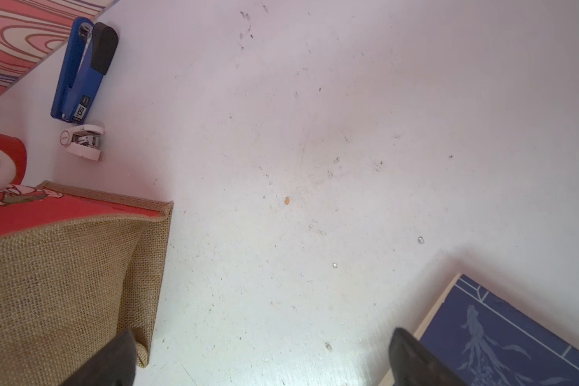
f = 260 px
How long is the blue stapler physically in cm? A rough figure will do. Answer in a sentence. -> It measures roughly 15 centimetres.
I'd like the distance from the camera to the blue stapler. Use cm. A rough figure will do. Tell me briefly. -> Depth: 40 centimetres.
